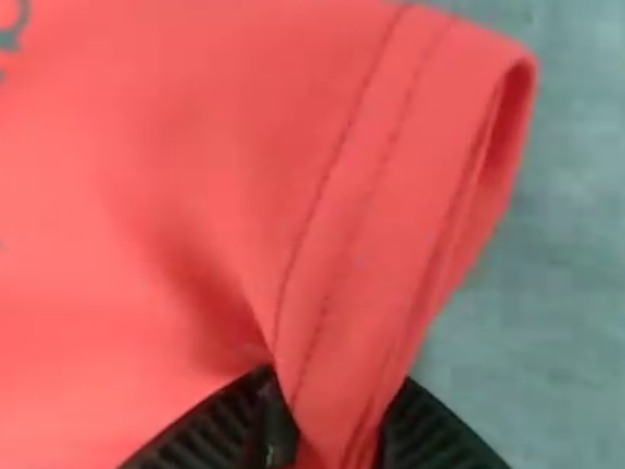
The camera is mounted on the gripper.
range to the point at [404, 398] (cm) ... 12
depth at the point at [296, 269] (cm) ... 12
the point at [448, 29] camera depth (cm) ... 11
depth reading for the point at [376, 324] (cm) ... 12
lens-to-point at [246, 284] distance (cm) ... 13
